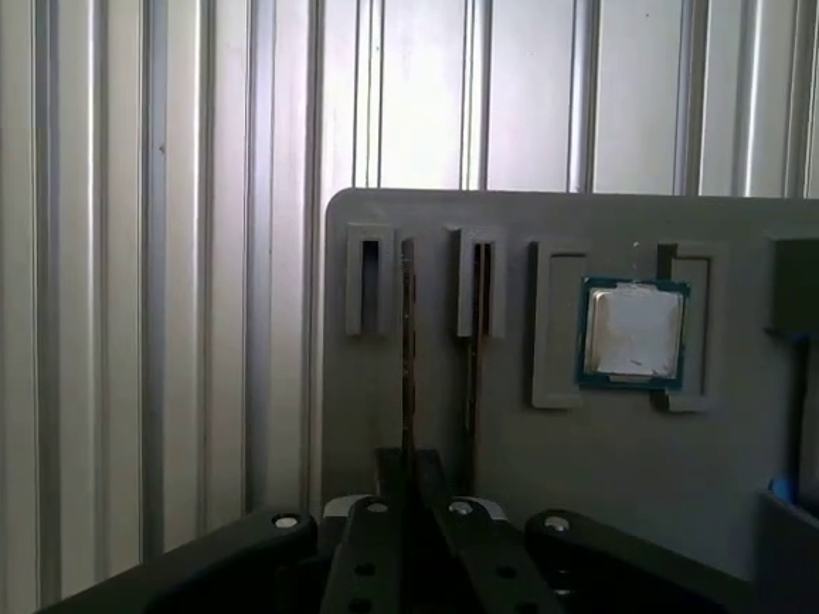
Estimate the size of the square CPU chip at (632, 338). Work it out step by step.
True span ≈ 3.7 cm
Endpoints: (630, 387), (635, 281)
Span in the image = √((635 − 630)² + (387 − 281)²) = 106 px
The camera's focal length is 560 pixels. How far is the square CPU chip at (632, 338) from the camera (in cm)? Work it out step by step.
Depth = focal length × true span / span in the image = 560 × 3.7 / 106 = 19.5 cm
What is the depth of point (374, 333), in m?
0.199
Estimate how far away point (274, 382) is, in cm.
21.0
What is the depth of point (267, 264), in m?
0.208
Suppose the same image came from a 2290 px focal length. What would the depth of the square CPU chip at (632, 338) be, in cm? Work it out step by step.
Depth = focal length × true span / span in the image = 2290 × 3.7 / 106 = 79.9 cm
